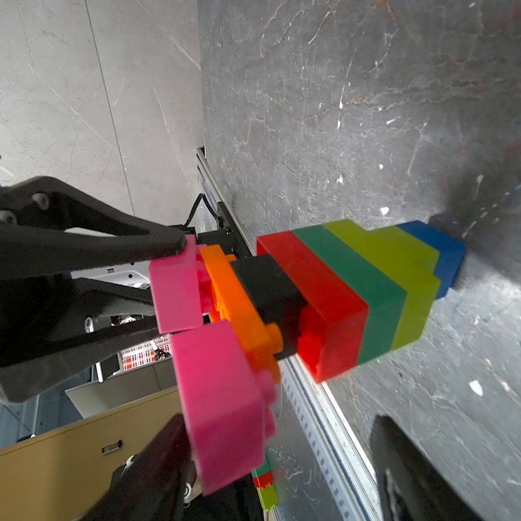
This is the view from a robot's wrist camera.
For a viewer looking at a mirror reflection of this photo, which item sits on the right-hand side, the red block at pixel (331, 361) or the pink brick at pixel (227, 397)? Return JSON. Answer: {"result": "the pink brick"}
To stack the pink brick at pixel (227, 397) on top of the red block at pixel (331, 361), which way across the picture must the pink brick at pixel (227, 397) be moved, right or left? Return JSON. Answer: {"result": "right"}
